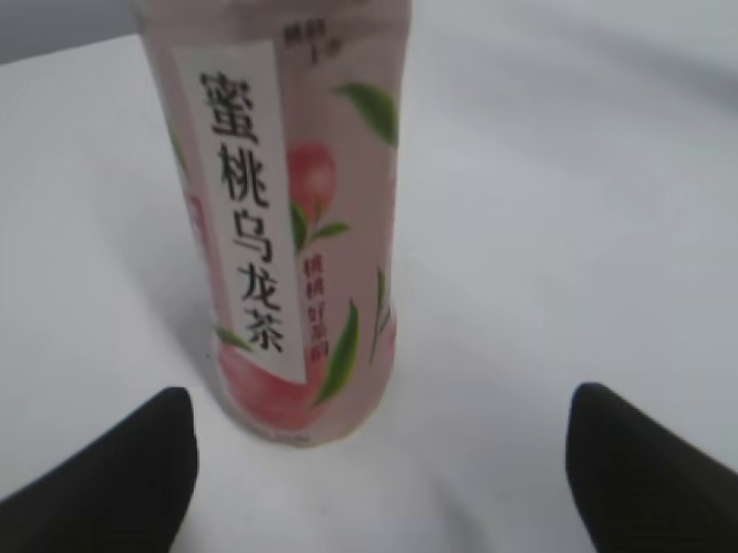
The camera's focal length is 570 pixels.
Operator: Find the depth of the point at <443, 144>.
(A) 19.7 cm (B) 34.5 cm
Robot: B
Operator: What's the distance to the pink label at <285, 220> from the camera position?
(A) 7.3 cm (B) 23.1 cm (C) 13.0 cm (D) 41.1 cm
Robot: C
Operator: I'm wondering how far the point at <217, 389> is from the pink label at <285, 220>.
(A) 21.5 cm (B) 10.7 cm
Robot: B
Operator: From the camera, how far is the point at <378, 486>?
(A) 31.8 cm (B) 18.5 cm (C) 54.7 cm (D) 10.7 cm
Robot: B
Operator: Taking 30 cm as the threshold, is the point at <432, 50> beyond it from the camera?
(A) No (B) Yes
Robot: B
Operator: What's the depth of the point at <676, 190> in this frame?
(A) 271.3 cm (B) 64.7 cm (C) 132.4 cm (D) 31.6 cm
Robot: D
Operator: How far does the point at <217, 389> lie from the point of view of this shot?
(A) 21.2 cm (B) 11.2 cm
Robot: A
